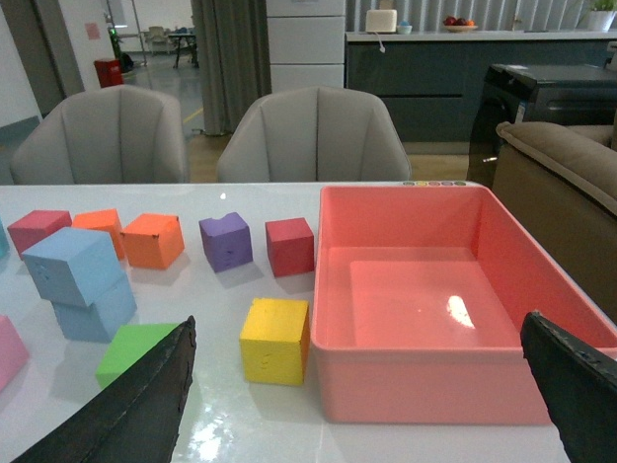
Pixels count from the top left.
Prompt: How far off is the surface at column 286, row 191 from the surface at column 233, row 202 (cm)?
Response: About 11.6 centimetres

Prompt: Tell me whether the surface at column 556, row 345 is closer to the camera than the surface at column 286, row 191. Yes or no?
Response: Yes

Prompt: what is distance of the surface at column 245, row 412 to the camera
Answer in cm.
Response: About 37.7 centimetres

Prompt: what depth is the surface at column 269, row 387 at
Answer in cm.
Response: About 40.1 centimetres

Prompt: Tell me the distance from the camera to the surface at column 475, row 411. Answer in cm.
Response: About 34.2 centimetres

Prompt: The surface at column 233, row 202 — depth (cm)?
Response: About 79.6 centimetres

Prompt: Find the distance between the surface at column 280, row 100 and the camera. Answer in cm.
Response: About 103.5 centimetres

